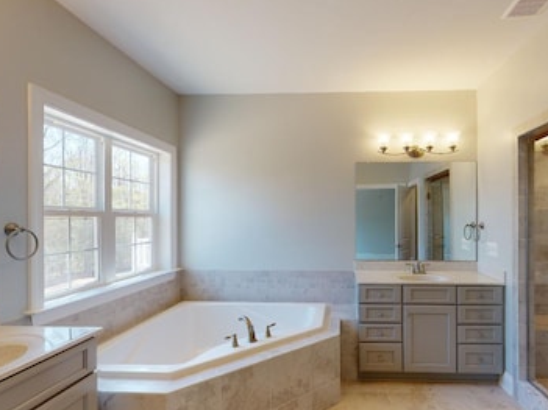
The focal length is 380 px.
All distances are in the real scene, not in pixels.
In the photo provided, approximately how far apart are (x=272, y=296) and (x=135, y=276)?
46.9 inches

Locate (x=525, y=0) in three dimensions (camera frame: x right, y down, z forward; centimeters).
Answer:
(139, -113, 194)

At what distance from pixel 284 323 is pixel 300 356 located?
2.86 ft

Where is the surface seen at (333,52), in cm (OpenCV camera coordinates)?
(45, -110, 272)

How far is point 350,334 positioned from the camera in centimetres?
299

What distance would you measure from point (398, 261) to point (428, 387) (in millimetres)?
1110

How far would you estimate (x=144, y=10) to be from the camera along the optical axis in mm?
2357

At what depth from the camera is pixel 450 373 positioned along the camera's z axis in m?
2.79

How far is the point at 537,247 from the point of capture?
2505mm

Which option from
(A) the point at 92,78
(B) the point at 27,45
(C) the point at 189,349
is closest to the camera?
(B) the point at 27,45

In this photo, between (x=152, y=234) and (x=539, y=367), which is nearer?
(x=539, y=367)

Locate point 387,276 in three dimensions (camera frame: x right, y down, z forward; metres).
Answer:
(1.03, 0.64, 3.19)

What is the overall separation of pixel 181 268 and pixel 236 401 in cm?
182

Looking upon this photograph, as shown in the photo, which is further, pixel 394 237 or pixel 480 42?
pixel 394 237

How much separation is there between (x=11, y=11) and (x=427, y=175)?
3.09 meters

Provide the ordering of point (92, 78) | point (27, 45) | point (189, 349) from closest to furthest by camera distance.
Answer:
point (27, 45) → point (92, 78) → point (189, 349)

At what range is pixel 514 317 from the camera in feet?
8.37

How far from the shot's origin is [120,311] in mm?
2867

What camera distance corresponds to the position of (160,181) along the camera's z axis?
3699 millimetres

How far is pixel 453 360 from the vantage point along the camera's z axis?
277 centimetres

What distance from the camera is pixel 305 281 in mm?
3535

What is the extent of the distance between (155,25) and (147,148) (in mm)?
1156

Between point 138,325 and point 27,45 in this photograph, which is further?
point 138,325
